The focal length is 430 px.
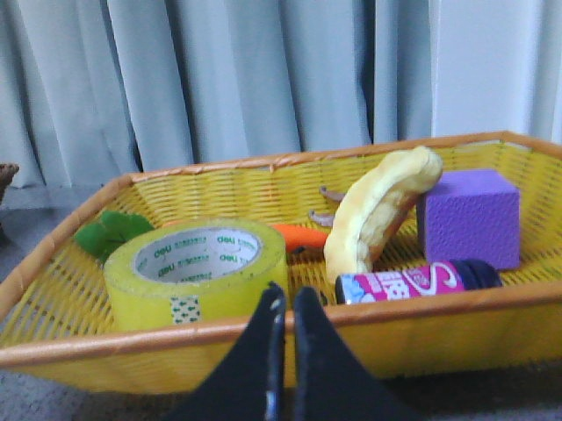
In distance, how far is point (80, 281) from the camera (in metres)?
0.287

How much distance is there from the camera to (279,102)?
61.1 cm

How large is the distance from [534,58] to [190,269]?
0.526 meters

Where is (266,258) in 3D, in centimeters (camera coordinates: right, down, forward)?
(-1.1, 3.4, 25.5)

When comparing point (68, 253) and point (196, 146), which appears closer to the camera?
point (68, 253)

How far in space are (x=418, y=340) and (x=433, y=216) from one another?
14.0cm

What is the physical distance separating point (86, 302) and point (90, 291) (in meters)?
0.012

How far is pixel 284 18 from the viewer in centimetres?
58.1

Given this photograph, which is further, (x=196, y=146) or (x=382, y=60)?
(x=196, y=146)

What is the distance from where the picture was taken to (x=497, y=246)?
305 millimetres

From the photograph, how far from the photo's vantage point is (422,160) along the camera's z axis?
12.11 inches

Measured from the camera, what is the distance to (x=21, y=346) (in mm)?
180

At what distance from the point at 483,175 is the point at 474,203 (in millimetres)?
41

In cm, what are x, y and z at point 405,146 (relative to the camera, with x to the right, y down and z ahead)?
(12.2, -5.5, 43.6)

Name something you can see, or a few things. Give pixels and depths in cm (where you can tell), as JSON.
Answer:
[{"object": "orange carrot", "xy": [299, 236], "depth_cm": 34.4}, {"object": "yellow tape roll", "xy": [194, 274]}, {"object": "yellow basket", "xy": [114, 345], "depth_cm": 17.2}, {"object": "pink bottle", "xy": [414, 282], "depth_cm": 21.8}, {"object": "yellow banana", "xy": [380, 209], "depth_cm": 31.1}, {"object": "purple block", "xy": [469, 216], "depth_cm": 30.1}]

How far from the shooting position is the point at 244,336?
0.087 m

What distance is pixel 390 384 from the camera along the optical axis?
0.224 meters

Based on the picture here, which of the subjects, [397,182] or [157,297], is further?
[397,182]
